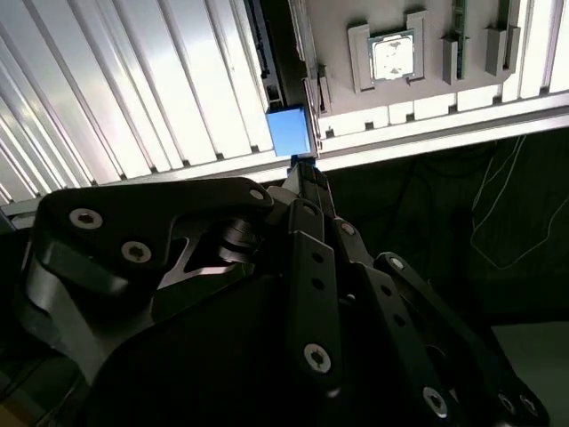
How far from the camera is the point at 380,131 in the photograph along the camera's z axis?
0.353 m

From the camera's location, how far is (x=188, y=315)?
0.070m

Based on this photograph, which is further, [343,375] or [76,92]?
[76,92]

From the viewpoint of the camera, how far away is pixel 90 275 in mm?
68

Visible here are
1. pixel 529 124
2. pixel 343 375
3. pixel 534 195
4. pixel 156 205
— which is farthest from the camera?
pixel 534 195

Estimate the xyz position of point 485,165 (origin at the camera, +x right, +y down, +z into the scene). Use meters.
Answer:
(0.727, -0.165, 1.254)

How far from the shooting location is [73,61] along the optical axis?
1.098ft

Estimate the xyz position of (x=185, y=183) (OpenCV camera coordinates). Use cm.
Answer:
(-2.8, -0.8, 10.1)

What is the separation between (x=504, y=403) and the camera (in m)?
0.080

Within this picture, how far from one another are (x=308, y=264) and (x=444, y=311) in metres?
0.049

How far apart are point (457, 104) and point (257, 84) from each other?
0.192 meters

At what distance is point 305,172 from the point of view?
159 mm

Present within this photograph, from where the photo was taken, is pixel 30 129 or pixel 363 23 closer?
pixel 363 23

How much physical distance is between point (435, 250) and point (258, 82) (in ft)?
4.380

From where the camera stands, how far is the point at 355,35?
291 millimetres

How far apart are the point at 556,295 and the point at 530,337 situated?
0.245 m

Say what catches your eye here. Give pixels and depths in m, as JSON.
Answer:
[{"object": "processor chip", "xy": [391, 55], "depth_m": 0.295}]

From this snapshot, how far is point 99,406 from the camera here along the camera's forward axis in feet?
0.165
